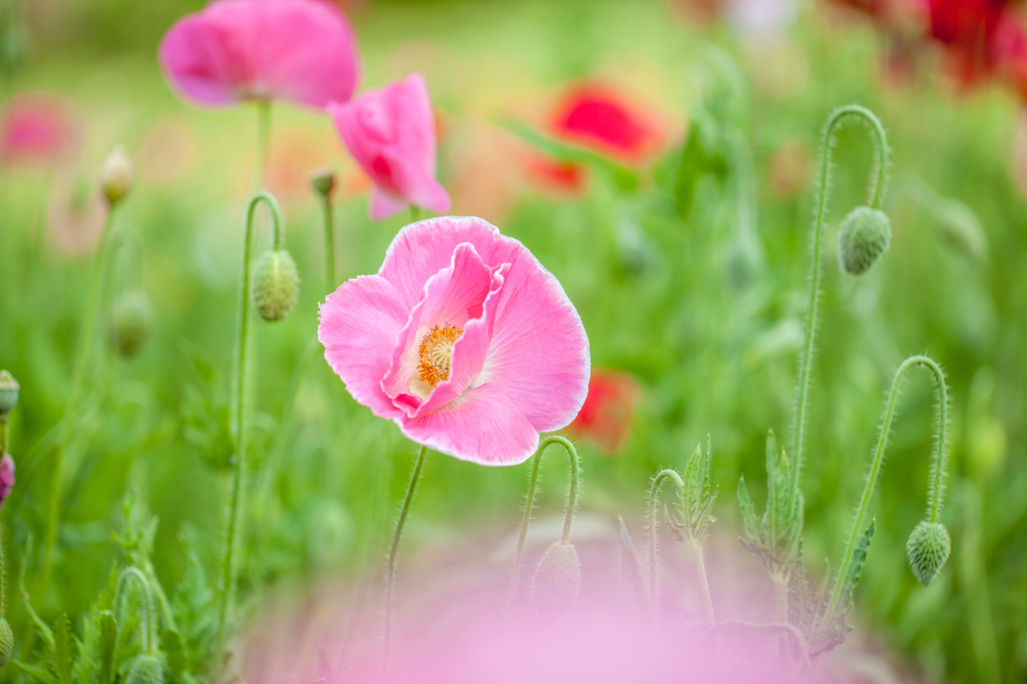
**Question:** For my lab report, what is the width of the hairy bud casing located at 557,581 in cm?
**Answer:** 1.2 centimetres.

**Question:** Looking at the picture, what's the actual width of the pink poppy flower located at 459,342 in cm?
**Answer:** 6.9 centimetres.

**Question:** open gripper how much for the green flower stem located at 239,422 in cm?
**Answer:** 0.3 centimetres.

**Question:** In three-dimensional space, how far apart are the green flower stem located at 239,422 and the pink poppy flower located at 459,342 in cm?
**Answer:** 9.3 centimetres.

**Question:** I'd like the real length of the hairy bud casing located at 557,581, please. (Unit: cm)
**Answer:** 1.9 centimetres.

